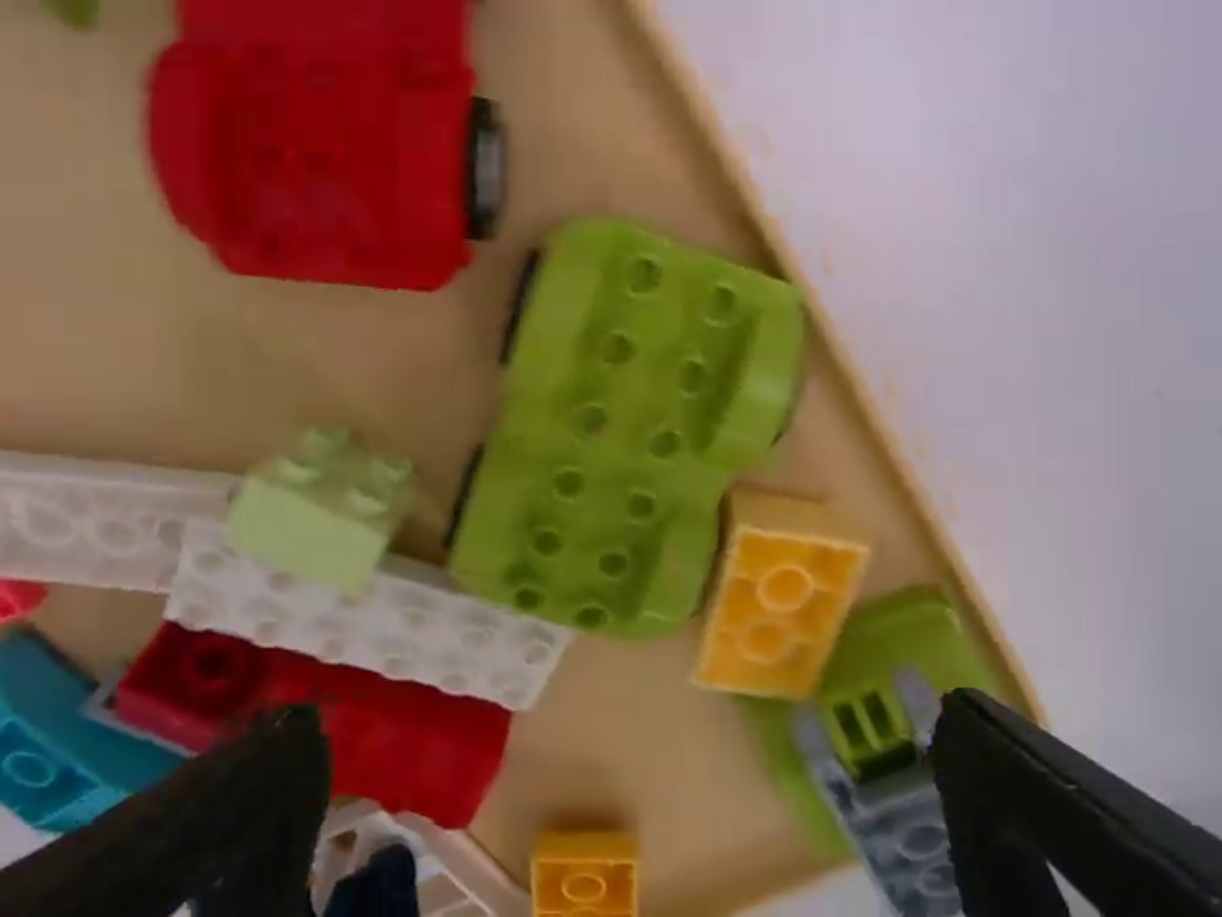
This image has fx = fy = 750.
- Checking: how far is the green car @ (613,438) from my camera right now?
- approx. 16.0 cm
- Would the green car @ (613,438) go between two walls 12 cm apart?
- yes
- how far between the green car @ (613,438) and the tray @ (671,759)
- approx. 12.3 cm
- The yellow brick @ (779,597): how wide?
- approx. 3.3 cm
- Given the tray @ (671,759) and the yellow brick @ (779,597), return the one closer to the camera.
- the yellow brick
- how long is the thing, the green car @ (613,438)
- approx. 9.2 cm
